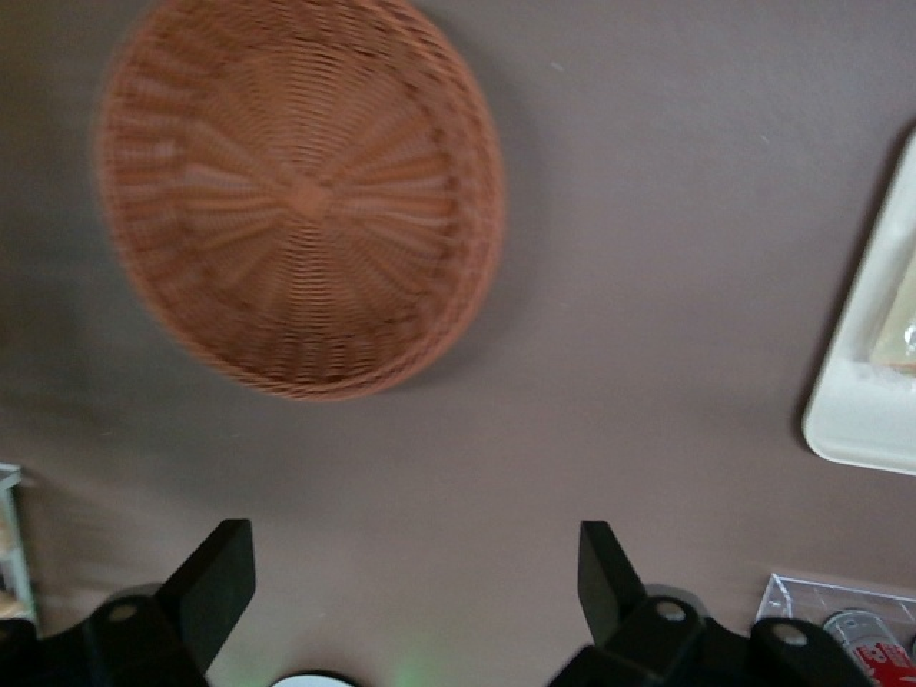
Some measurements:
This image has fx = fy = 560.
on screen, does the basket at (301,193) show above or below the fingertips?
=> above
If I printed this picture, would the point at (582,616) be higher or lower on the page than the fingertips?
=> lower
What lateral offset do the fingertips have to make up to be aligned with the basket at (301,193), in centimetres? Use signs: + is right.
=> -10.8
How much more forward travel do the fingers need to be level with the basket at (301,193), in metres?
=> 0.282
